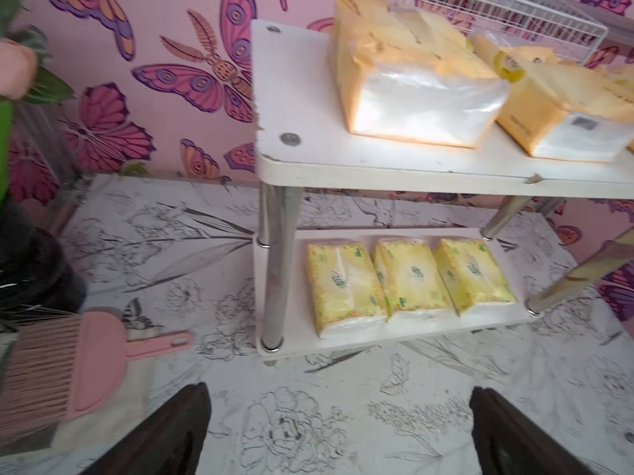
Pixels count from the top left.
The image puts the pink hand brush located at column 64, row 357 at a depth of 344 millimetres.
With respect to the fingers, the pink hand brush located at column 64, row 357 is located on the left.
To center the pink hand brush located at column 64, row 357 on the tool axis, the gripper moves 341 millimetres left and 185 millimetres down.
